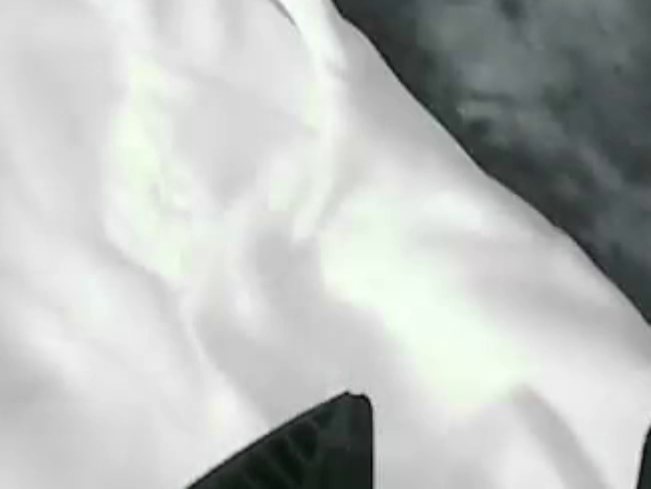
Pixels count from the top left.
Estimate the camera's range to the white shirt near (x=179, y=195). around 170 millimetres
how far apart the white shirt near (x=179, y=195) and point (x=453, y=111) around 52 millimetres
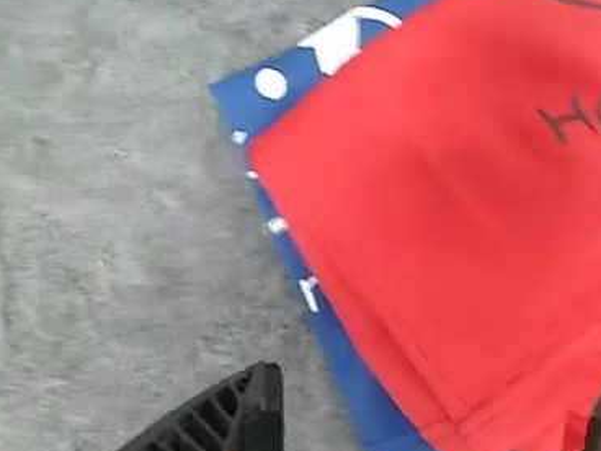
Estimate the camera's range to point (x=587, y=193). around 249 millimetres
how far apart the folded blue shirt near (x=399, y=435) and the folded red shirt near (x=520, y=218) around 93 millimetres
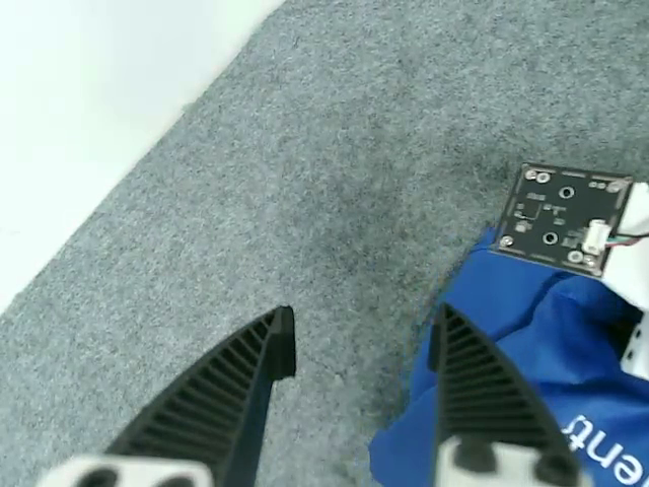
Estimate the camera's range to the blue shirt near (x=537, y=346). around 241 millimetres
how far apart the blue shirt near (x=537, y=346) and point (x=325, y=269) around 140 millimetres
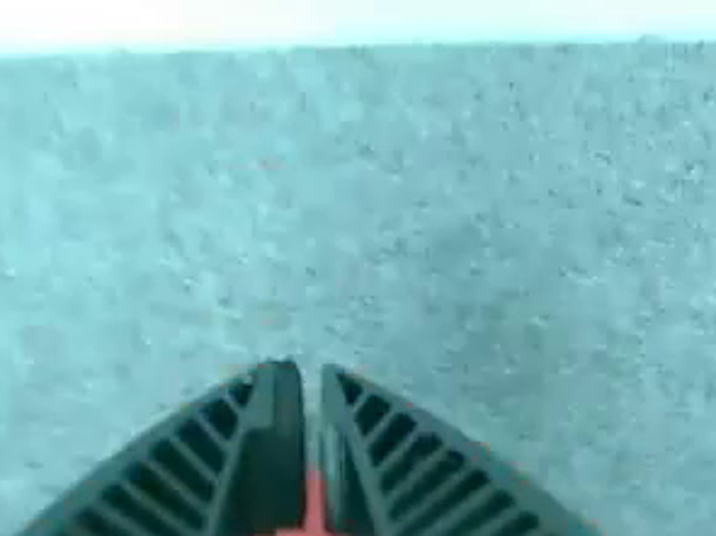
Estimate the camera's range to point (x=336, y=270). around 378 millimetres
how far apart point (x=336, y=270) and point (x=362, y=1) around 105 millimetres
